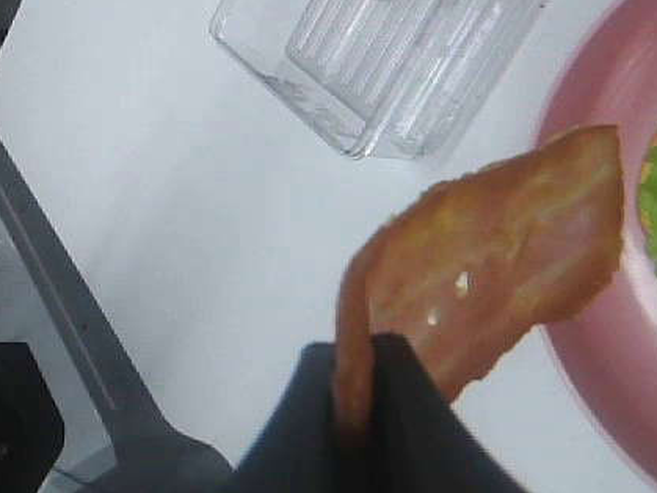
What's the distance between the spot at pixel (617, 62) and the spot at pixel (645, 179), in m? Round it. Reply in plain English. Measured point to point, the spot at pixel (617, 62) and the spot at pixel (645, 179) are 0.05m apart.
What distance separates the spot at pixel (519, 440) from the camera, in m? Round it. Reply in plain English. The estimated depth of the spot at pixel (519, 440) from the camera is 0.33m.
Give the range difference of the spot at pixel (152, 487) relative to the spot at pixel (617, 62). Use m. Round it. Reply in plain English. Subtracting the depth of the spot at pixel (617, 62) from that of the spot at pixel (152, 487) gives 0.79m.
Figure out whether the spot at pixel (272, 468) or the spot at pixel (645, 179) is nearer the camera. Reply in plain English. Between the spot at pixel (645, 179) and the spot at pixel (272, 468), the lens is nearest to the spot at pixel (272, 468).
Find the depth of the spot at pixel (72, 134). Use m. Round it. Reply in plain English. Along the camera's viewing axis, the spot at pixel (72, 134) is 0.59m out.
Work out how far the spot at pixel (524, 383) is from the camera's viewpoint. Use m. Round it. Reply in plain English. From the viewpoint of this photo, the spot at pixel (524, 383) is 0.33m away.
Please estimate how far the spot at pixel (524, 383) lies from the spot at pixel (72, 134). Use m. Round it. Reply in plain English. A string stretched from the spot at pixel (524, 383) to the spot at pixel (72, 134) would measure 0.40m.
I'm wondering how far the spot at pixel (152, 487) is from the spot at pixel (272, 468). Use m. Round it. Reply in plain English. The vector from the spot at pixel (272, 468) to the spot at pixel (152, 487) has a length of 1.07m.
